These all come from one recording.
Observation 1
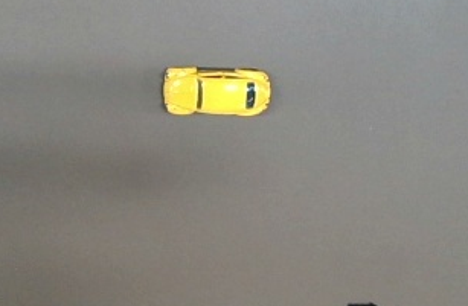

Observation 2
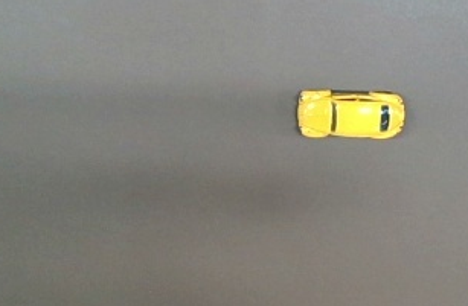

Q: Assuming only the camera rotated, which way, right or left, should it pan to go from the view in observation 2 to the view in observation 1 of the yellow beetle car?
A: Right
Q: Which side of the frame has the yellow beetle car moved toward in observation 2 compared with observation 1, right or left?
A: Right
